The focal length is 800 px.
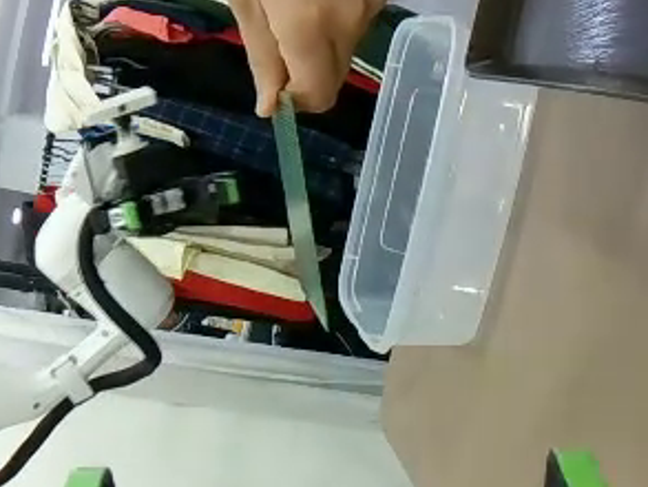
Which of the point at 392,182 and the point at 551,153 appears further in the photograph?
the point at 392,182

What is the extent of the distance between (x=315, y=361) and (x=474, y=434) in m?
1.67

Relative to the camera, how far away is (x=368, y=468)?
6.722ft

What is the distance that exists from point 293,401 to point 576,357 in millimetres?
1559

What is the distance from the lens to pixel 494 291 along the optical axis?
76.8cm

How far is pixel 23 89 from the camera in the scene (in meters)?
6.17

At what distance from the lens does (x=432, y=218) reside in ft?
2.34

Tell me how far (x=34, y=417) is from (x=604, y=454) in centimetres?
64.8

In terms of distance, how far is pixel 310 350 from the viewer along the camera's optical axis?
2.52m

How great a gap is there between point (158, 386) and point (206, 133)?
26.28 inches

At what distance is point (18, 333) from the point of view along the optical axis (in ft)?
7.05

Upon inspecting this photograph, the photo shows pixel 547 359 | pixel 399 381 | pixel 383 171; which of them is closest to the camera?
pixel 547 359

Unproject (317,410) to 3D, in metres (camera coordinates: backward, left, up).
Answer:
(-2.080, 0.017, -0.442)

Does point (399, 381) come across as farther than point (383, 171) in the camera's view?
Yes

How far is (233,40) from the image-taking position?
1839mm

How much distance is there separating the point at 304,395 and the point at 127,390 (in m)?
0.49

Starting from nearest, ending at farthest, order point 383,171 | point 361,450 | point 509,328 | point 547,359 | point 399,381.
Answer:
point 547,359 < point 509,328 < point 383,171 < point 399,381 < point 361,450

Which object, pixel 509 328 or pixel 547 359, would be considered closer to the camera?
pixel 547 359

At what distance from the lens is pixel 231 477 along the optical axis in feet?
6.52

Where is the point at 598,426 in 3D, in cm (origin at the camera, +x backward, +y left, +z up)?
(-55.0, -20.1, -13.3)

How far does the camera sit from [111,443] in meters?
1.93

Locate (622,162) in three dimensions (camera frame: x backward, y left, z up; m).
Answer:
(-0.582, -0.230, 0.062)

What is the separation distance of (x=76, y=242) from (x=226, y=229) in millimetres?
1180
